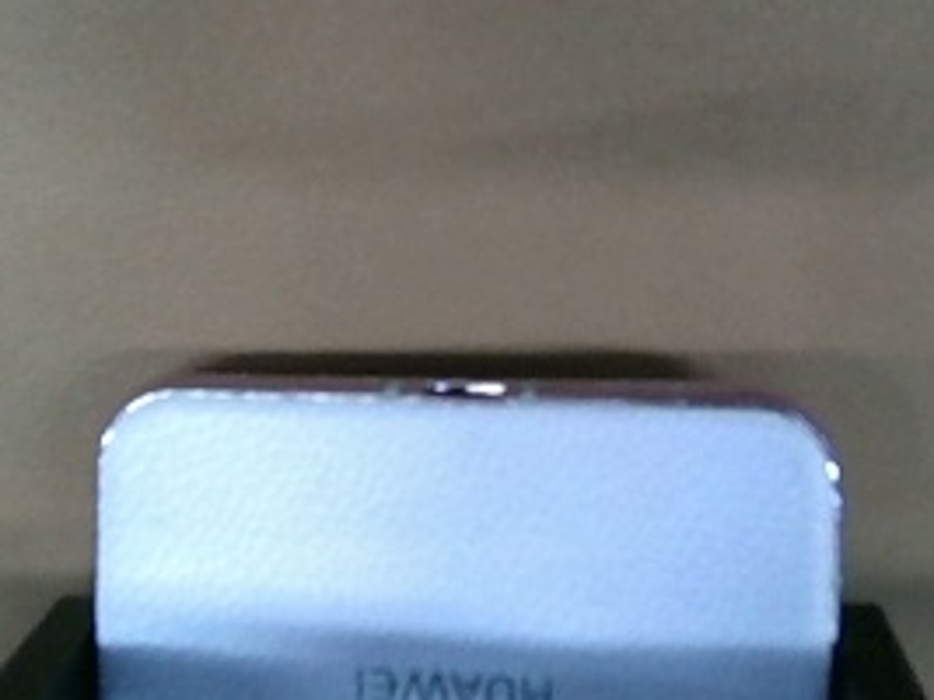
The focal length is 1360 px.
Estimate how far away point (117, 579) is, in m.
0.133
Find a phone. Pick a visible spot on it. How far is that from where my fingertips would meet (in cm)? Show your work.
Where the fingertips would meet: at (483, 652), depth ≈ 16.4 cm
Phone: at (467, 652), depth ≈ 13.0 cm
Forward = object depth - fingertip depth = 13.0 - 16.4 = -3.4 cm
Right of the fingertips ≈ 0.1 cm
Down from the fingertips ≈ -1.2 cm
Total distance = √(forward² + right² + down²) = √((-3.4)² + 0.1² + (-1.2)²) = 3.6 cm
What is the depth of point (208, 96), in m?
0.143
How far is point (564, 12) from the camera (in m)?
0.145
